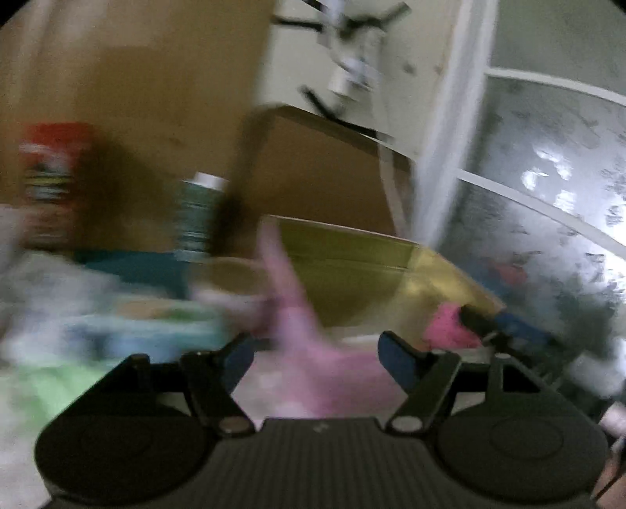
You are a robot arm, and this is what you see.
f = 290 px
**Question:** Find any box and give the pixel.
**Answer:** (352, 270)

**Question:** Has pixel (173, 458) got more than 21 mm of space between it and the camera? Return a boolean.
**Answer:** true

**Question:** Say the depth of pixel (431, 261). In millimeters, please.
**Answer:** 481

